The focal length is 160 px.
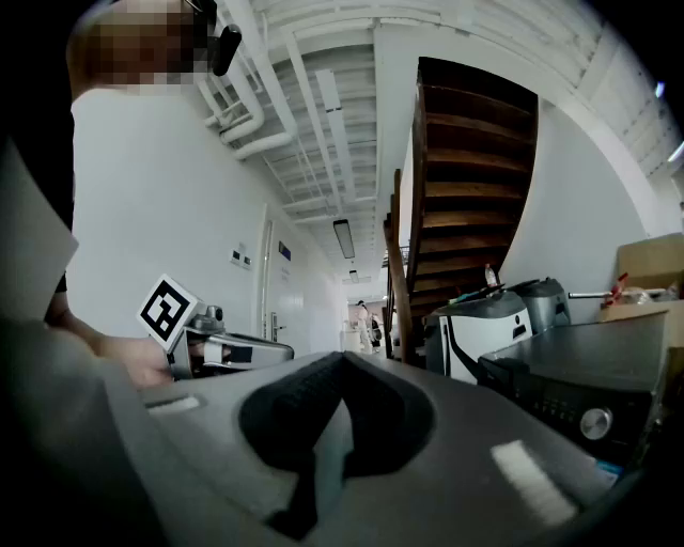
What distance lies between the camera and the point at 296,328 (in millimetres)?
1764

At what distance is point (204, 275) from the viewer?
74.2cm

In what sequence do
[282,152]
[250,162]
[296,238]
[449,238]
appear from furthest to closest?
1. [296,238]
2. [449,238]
3. [282,152]
4. [250,162]

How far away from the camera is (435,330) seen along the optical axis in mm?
1020

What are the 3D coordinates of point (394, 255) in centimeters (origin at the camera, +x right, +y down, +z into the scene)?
(69.5, -22.2, 205.4)

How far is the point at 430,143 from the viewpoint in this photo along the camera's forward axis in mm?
986

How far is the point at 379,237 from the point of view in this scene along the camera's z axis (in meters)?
2.888

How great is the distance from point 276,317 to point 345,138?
63.88 inches

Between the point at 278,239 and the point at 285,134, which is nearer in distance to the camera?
the point at 285,134

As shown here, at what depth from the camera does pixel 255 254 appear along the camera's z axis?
1224 mm

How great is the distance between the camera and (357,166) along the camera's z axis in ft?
5.246

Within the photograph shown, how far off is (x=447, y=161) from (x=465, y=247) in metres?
0.910

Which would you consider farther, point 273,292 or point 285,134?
point 273,292

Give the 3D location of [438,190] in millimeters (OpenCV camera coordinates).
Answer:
(819, -696, 1161)

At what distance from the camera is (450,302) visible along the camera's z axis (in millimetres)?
1199

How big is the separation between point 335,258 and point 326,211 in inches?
62.35

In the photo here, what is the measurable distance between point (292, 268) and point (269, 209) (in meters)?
0.692
